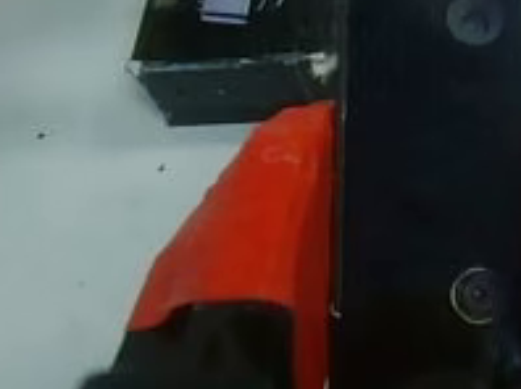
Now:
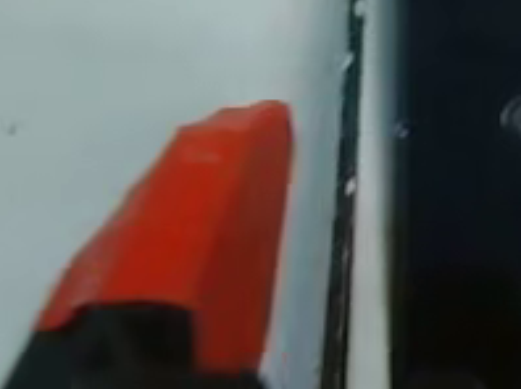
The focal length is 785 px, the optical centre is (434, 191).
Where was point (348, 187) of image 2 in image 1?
out of view
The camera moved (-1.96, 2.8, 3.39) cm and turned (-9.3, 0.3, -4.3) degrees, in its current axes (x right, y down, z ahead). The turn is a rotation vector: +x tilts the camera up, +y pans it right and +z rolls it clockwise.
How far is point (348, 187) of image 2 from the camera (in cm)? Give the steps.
Same point in image 1: out of view, so can't triangulate
Depth by eye ~ 11.5 cm
